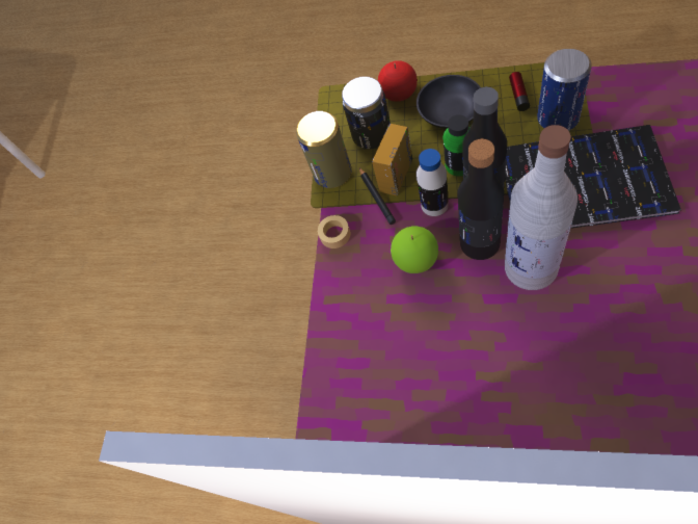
Question: How far is the can @ (563, 88) from me, looking through this camera?
Answer: Its depth is about 87.4 cm.

Question: I'm trying to figure out if the bottle @ (432, 183) or the bowl @ (447, 99) is closer to the camera. Which?
Answer: the bottle

Question: Depth reading at the box @ (393, 159)?
Answer: Depth: 90.0 cm.

